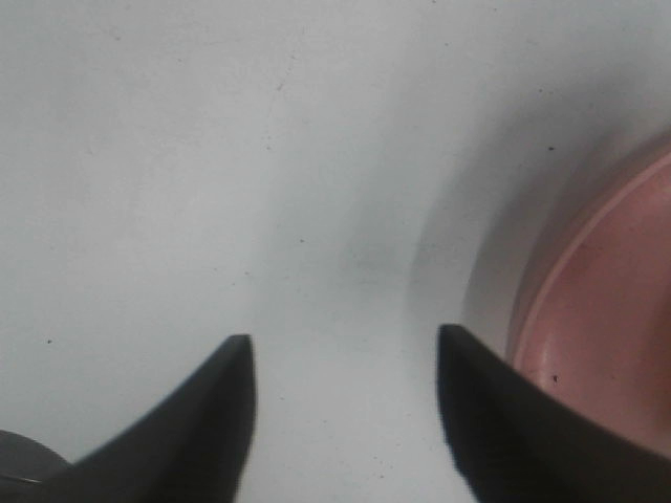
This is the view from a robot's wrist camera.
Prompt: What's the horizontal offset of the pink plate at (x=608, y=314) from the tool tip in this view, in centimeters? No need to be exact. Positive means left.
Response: -11

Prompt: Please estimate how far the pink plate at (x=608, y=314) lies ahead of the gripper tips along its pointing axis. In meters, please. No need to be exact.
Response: 0.07

